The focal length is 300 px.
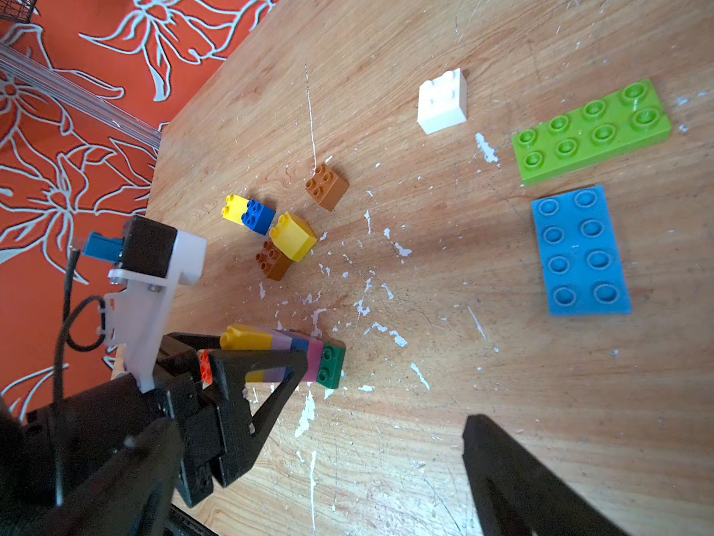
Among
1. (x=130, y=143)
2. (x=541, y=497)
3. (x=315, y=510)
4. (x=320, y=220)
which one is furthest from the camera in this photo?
(x=130, y=143)

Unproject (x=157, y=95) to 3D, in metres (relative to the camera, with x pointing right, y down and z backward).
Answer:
(-0.497, -0.399, -0.680)

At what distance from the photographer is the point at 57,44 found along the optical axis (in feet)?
1.80

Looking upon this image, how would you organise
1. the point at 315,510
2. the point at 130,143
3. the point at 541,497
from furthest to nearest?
the point at 130,143 > the point at 315,510 > the point at 541,497

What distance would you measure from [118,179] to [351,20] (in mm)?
702

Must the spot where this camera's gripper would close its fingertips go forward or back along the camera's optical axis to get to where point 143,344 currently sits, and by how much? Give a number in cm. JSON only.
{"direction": "forward", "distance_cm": 6.6}

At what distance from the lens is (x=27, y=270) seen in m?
0.52

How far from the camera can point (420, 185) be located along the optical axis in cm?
25.2

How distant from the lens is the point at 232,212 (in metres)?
0.37

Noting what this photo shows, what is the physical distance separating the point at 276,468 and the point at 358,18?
45.7cm

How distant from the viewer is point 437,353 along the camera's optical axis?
8.47 inches

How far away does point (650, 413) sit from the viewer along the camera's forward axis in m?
0.16

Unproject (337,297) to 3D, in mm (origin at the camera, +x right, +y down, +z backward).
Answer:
(-20, 25, -274)

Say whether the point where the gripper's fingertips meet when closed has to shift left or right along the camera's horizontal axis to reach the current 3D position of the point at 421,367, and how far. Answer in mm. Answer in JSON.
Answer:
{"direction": "right", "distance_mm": 55}

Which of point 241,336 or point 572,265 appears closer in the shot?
point 572,265

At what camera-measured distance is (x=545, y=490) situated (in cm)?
7.1

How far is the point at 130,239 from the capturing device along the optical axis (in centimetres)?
16.6

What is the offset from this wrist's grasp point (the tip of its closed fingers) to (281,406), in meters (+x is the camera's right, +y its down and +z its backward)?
(-0.044, 0.045, -0.118)

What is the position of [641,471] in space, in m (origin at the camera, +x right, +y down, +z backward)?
(0.126, 0.085, -0.155)

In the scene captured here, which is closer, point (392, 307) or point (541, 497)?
point (541, 497)

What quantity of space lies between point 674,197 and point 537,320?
8.3cm

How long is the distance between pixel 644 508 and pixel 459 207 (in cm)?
16.8

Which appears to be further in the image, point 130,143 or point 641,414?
point 130,143

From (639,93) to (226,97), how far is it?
1.853ft

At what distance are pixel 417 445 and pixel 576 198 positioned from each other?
0.554ft

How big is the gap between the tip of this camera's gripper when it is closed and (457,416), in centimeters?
13.2

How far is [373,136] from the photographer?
294mm
